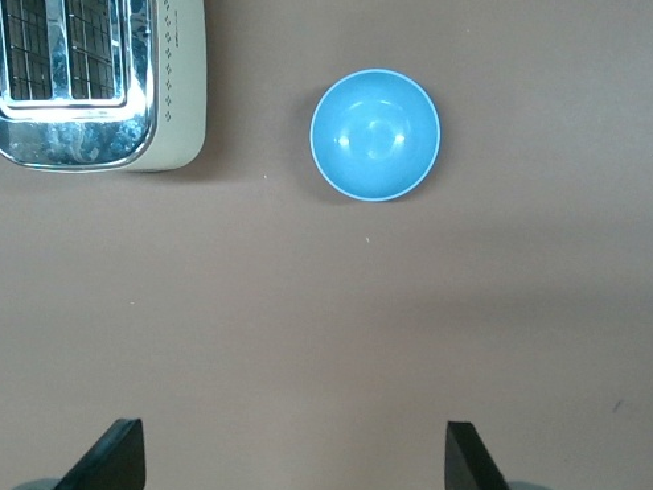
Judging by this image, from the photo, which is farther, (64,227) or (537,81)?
(64,227)

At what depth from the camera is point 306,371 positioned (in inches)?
24.78

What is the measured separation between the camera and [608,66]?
56.7 centimetres

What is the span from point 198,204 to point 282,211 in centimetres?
9.9

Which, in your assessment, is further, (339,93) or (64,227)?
(64,227)

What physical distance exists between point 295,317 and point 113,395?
10.10 inches

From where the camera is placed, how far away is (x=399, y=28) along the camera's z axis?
572 millimetres

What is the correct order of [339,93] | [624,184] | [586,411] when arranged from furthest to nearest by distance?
1. [586,411]
2. [624,184]
3. [339,93]

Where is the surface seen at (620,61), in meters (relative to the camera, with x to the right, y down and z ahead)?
(0.324, -0.203, 0.566)

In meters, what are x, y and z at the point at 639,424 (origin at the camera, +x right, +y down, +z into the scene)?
(0.388, 0.223, 0.623)

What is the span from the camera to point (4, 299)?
63.1cm

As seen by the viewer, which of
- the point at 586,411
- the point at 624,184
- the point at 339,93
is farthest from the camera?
the point at 586,411

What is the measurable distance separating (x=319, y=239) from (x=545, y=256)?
0.266 meters

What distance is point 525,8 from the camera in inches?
22.16

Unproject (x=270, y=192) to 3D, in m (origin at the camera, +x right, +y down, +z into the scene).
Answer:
(-0.066, -0.061, 0.602)

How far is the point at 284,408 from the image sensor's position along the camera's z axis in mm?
637

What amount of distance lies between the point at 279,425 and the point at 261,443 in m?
0.034

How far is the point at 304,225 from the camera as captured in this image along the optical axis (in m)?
0.606

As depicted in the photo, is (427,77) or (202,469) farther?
(202,469)

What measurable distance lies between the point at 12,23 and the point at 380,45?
35.5cm

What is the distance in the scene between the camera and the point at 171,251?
24.20 inches

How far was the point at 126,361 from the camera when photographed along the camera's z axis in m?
0.636

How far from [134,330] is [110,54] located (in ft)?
1.094
